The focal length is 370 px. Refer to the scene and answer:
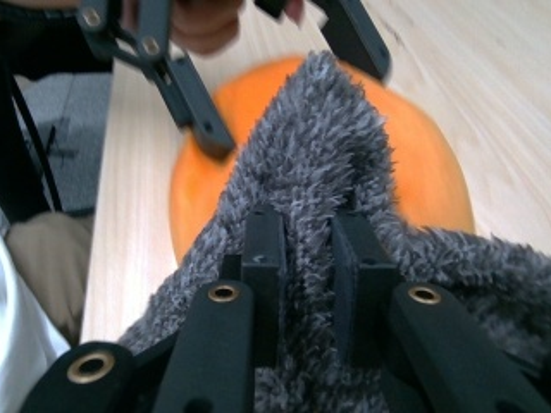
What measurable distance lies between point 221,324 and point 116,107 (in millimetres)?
294

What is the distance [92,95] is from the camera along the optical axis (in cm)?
151.6

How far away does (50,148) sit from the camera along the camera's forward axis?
1.327 metres

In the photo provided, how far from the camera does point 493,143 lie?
25.6 cm

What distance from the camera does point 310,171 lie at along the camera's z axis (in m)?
0.091

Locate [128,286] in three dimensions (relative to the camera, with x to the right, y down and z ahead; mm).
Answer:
(-81, 44, 202)

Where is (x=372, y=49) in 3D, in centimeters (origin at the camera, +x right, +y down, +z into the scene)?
(4.0, -6.4, 15.3)

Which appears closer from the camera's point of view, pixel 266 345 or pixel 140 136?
pixel 266 345

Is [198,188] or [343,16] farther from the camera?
[343,16]

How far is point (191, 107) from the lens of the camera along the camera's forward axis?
0.130 metres

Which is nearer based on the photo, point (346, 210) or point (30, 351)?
point (346, 210)

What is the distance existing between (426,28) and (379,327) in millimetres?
362

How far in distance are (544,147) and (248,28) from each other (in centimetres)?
27.8

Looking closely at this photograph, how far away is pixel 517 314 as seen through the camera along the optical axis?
0.090 meters

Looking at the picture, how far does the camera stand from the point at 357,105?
9.1 centimetres

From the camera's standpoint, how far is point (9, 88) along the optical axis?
0.383m

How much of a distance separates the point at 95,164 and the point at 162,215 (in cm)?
118.1
